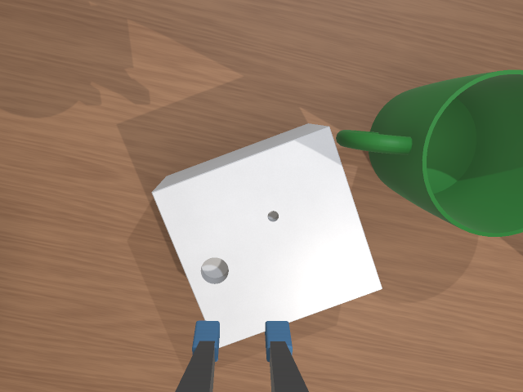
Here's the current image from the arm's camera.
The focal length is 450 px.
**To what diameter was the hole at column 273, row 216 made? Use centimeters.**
0.6

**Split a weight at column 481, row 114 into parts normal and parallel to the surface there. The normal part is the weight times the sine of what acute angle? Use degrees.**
4

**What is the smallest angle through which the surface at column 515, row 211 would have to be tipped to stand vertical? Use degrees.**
1

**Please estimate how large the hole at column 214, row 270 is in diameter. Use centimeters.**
1.6

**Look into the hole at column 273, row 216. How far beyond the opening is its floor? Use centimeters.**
0.7

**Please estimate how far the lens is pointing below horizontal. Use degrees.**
78

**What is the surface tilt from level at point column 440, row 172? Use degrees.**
0

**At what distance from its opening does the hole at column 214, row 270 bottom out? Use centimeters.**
1.0

